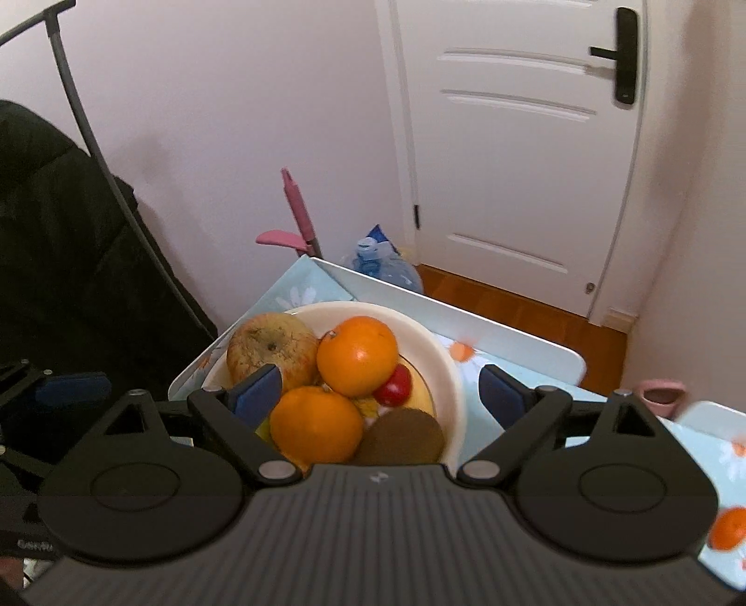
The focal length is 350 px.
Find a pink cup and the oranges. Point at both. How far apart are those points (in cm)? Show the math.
Pink cup: at (662, 396), depth ~ 45.4 cm
Oranges: at (357, 354), depth ~ 21.8 cm
Offset across the image ~ 56.1 cm
Depth offset = 45.4 - 21.8 = 23.6 cm
Straight-line distance = sqrt(offset across the image**2 + depth offset**2) = sqrt(56.1**2 + 23.6**2) = 60.9 cm
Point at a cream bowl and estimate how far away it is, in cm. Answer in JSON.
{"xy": [448, 368], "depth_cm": 23.8}
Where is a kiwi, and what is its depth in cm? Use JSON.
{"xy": [401, 436], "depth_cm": 19.8}
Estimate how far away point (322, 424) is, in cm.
19.3
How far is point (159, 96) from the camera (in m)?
0.51
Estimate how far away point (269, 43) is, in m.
0.66
